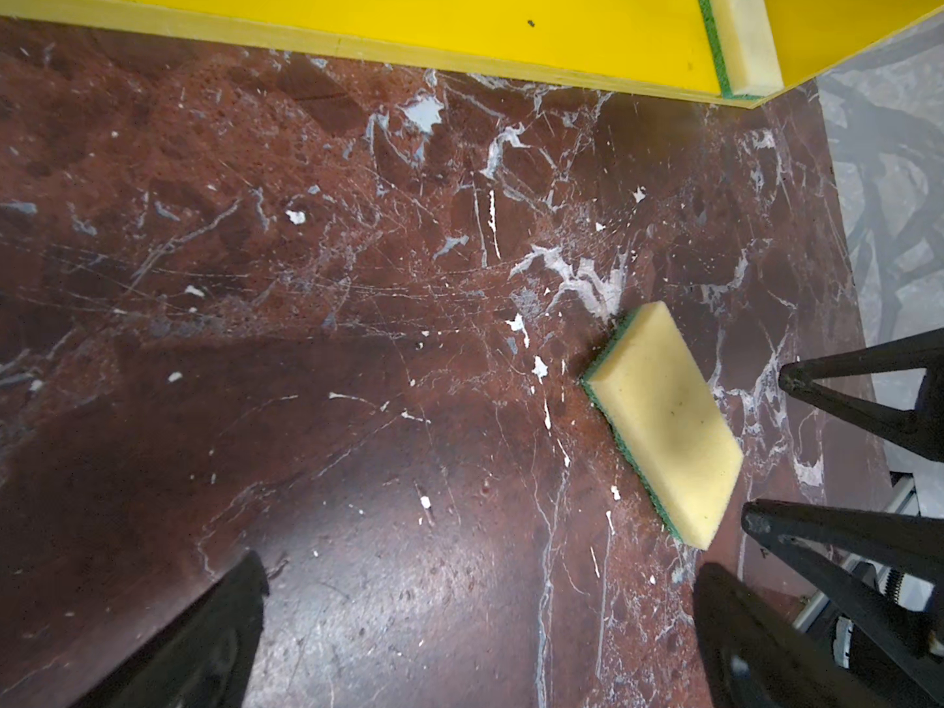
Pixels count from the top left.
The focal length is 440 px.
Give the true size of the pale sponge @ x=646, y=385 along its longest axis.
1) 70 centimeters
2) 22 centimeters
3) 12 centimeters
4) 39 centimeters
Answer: 3)
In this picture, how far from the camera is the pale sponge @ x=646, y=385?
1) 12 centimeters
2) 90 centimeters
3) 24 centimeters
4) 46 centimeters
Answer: 3)
